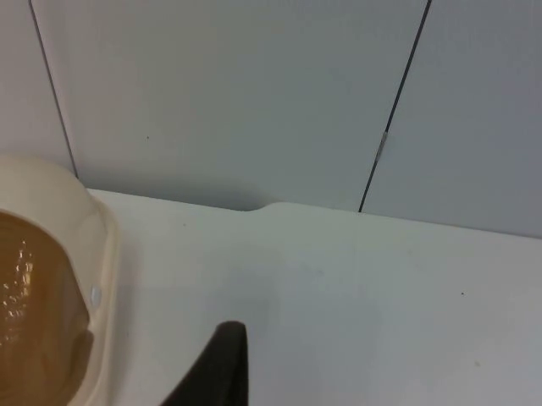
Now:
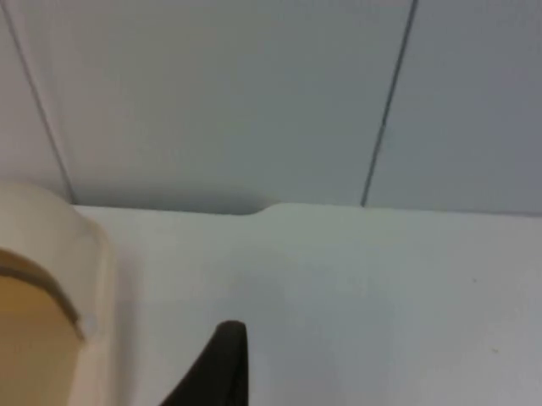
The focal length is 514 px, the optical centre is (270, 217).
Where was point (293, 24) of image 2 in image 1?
[309, 31]
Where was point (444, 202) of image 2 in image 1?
[438, 215]
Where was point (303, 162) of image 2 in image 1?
[306, 165]
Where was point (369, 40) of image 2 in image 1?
[380, 53]
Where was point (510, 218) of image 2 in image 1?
[499, 235]
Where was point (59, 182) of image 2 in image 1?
[67, 164]
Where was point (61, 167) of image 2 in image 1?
[70, 149]
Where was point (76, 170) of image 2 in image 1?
[84, 153]
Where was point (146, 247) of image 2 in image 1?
[147, 234]
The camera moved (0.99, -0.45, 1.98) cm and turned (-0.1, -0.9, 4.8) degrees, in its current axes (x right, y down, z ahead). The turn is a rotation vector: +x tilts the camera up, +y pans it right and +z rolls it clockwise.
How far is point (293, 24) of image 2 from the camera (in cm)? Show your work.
In image 1: (309, 31)
Lens distortion: small
Without the rotation = (309, 31) rotated by (0.1, 0.9, -4.8) degrees = (301, 27)
Disparity in x = 301 - 293 = 8 px, too small to triangulate
Depth ≈ 49.9 cm
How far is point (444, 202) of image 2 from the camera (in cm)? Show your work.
In image 1: (438, 215)
Lens distortion: small
Without the rotation = (438, 215) rotated by (0.1, 0.9, -4.8) degrees = (446, 200)
Disparity in x = 446 - 444 = 2 px, too small to triangulate
Depth ≈ 67.7 cm
